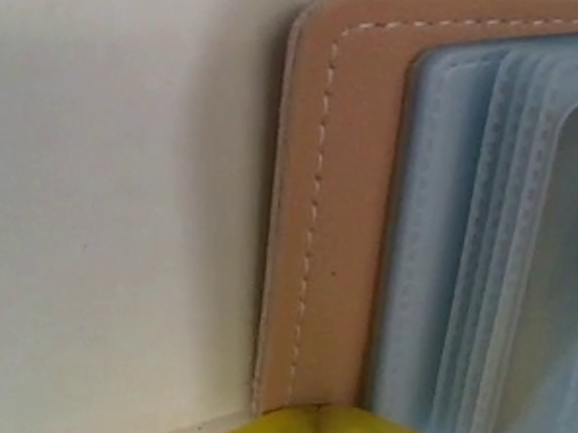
Pixel (306,304) lies at roughly 8.3 centimetres from the camera.
Measured from the camera, pixel (226,63) is 7.1 centimetres away.
The actual distance between pixel (306,304) and pixel (226,63) is close to 2.7 centimetres.
Pixel (426,134) has a depth from the camera of 7.7 centimetres.
Pixel (339,285) has a depth from the camera of 8.4 centimetres.
In camera coordinates, pixel (351,332) has a depth of 8.8 centimetres.
